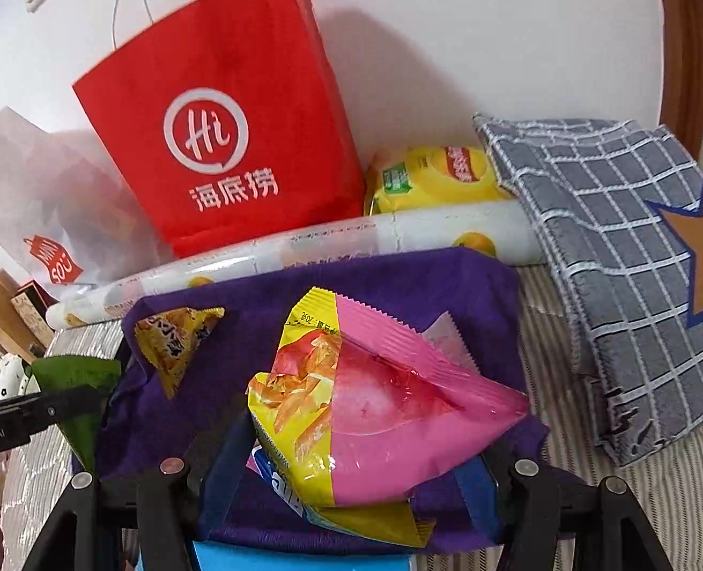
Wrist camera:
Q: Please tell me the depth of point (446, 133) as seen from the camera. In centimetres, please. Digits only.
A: 35.4
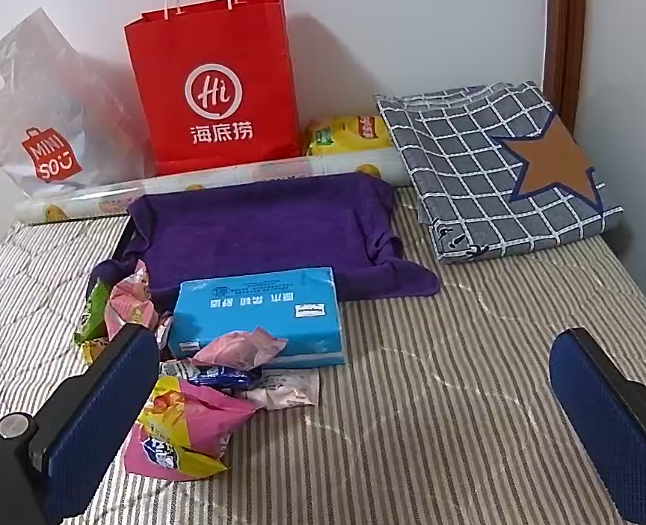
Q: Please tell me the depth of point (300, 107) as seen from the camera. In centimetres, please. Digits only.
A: 74.8
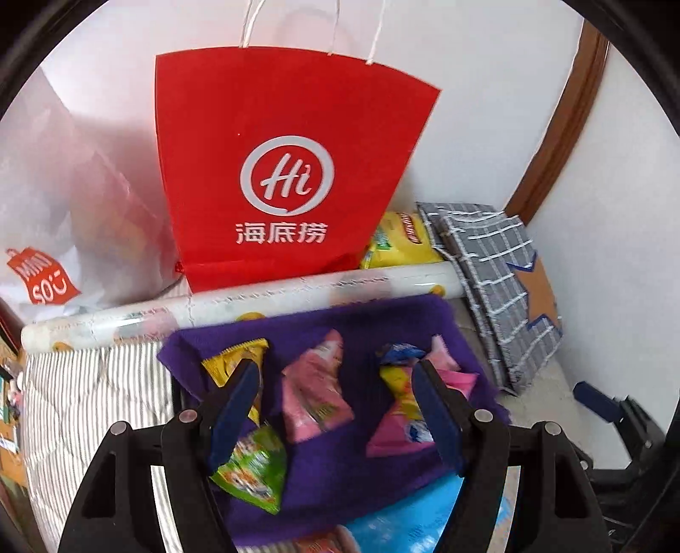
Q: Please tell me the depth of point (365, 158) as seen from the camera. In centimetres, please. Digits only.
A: 21.3
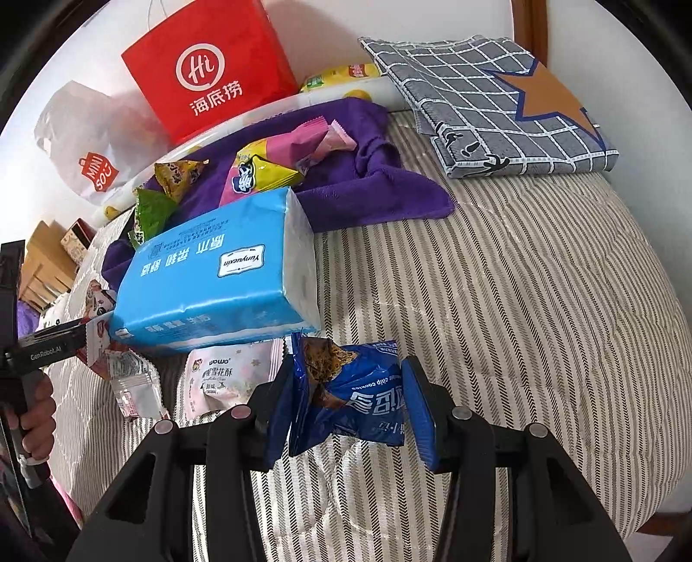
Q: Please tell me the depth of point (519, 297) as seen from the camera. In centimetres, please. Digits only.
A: 15.1
